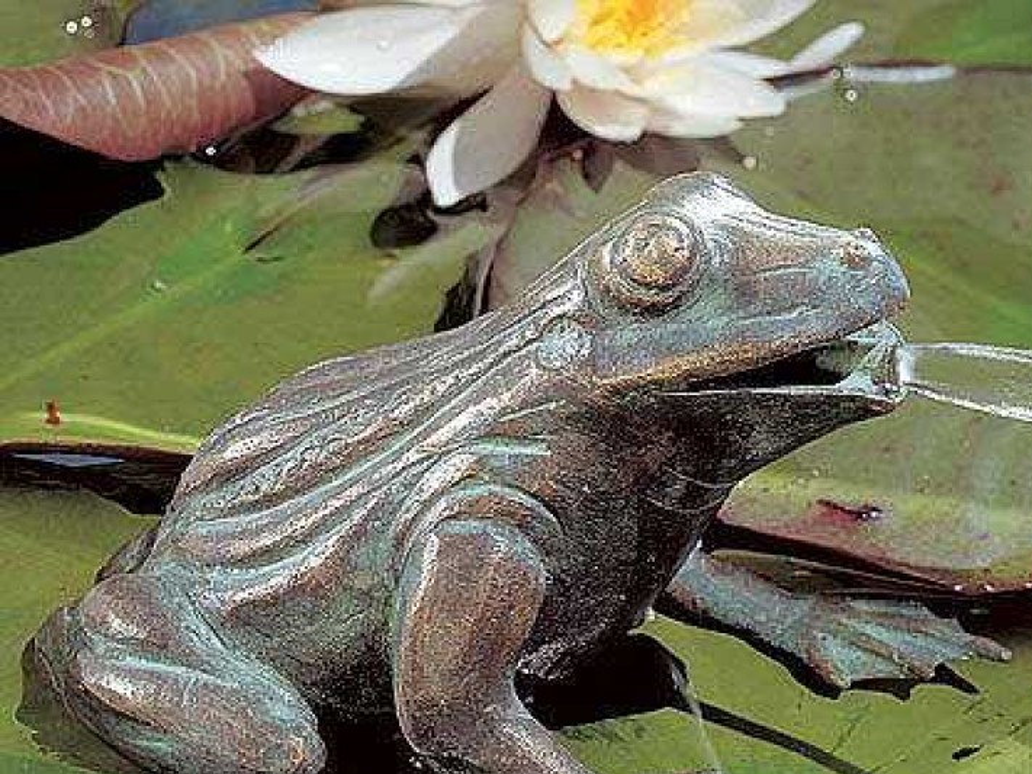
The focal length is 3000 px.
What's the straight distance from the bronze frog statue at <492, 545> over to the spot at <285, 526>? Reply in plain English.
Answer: In the real scene, the bronze frog statue at <492, 545> and the spot at <285, 526> are separated by 3.6 cm, point to point.
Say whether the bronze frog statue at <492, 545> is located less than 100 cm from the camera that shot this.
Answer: Yes.
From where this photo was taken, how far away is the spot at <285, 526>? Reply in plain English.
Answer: The spot at <285, 526> lies at roughly 48.5 cm from the camera.
